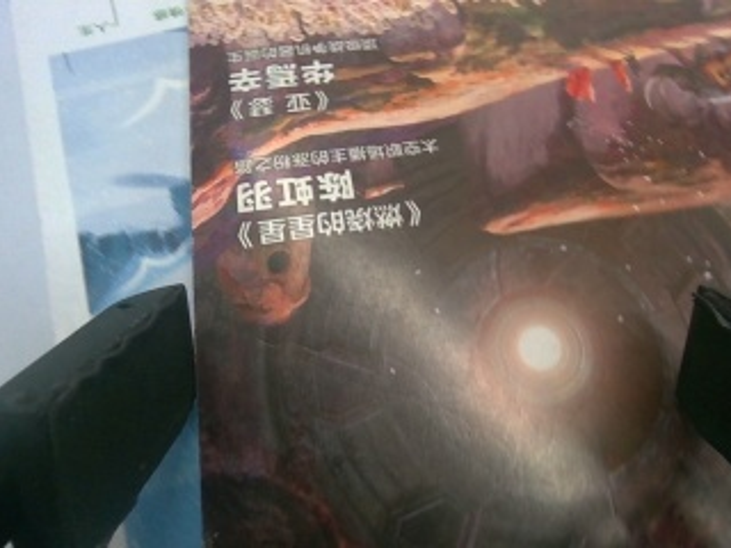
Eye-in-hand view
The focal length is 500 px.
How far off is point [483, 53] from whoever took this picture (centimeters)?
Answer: 11.9 cm
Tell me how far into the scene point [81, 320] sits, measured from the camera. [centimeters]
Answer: 12.0 cm
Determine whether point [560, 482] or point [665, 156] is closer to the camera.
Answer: Point [560, 482]
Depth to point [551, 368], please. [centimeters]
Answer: 8.9 cm
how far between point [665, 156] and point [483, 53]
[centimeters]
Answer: 4.8 cm
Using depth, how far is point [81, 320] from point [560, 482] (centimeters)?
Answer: 11.0 cm
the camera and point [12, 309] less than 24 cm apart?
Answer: Yes
